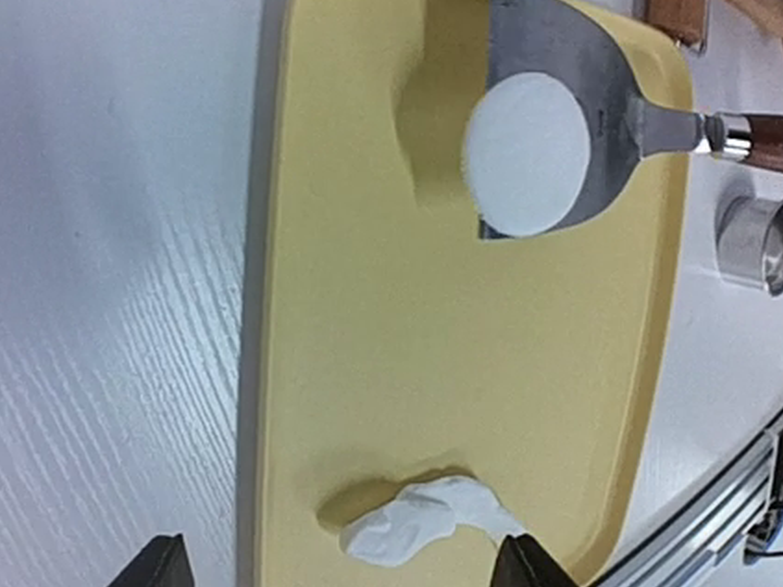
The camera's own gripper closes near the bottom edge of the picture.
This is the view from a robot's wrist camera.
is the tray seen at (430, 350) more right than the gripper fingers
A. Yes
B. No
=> A
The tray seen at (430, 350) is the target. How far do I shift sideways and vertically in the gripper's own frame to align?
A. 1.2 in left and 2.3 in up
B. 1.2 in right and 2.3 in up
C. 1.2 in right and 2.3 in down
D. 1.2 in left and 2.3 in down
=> C
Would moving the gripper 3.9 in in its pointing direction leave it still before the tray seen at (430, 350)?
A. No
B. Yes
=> B
